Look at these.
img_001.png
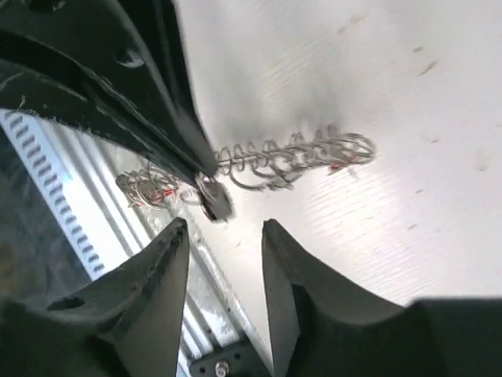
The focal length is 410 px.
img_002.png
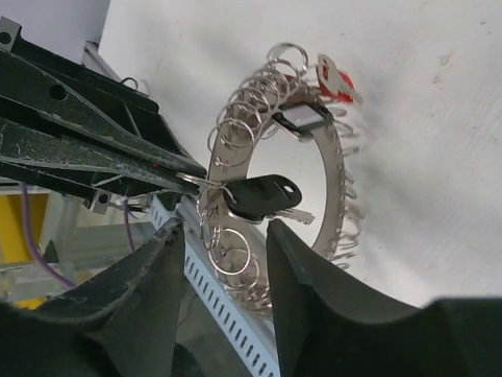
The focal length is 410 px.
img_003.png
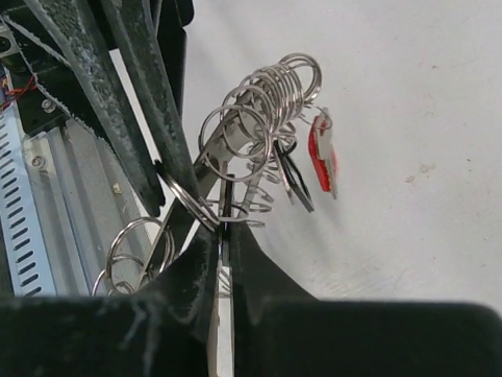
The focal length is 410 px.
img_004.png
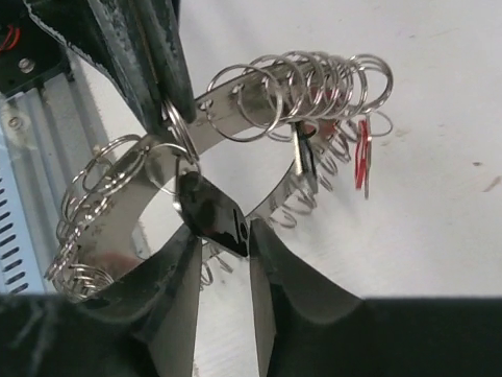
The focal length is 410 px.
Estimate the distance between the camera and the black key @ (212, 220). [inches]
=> 5.2
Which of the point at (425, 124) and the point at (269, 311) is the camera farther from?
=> point at (425, 124)
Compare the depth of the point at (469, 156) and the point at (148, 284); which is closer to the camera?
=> point at (148, 284)
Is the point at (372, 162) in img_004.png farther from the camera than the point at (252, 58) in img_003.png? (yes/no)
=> no
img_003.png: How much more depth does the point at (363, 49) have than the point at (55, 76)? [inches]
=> 7.8
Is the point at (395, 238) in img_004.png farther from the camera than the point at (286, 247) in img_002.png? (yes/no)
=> yes
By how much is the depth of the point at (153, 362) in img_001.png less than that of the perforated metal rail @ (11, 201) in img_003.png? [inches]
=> 11.1
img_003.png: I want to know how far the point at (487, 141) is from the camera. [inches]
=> 11.1
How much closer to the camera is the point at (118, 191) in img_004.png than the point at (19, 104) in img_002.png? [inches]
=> 2.0
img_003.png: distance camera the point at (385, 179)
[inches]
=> 11.4
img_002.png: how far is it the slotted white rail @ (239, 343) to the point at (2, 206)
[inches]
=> 93.0
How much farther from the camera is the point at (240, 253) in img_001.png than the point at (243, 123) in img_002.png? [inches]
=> 7.2
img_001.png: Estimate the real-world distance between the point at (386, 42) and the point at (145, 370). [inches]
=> 12.3
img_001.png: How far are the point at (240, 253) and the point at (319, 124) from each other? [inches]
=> 5.3
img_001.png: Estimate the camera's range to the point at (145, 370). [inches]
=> 2.8
